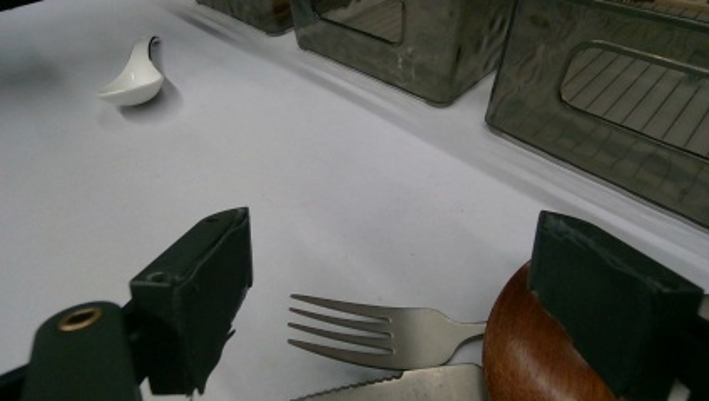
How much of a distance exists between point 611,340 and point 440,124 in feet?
0.552

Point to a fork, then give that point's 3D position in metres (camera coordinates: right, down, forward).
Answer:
(417,336), at (0.023, 0.050, 0.134)

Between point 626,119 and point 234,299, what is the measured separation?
0.769 feet

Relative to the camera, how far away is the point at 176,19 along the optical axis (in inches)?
14.33

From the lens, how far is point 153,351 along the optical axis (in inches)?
2.42

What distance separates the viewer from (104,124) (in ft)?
0.814

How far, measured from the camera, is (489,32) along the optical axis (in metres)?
0.221

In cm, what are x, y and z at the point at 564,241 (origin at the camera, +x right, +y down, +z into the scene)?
(4.5, 0.9, 7.8)

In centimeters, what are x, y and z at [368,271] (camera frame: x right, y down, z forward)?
(0.6, 3.0, 15.6)

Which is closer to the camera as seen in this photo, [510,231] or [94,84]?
[510,231]

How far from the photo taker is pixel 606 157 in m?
0.171

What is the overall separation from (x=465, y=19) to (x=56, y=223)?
0.243 m

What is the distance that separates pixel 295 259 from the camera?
0.535 ft

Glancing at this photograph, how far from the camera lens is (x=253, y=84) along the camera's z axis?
0.878ft

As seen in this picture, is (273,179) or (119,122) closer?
(273,179)

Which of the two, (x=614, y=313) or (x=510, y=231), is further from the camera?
(x=510, y=231)

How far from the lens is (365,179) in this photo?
0.634 ft

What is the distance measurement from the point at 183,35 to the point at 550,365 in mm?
375
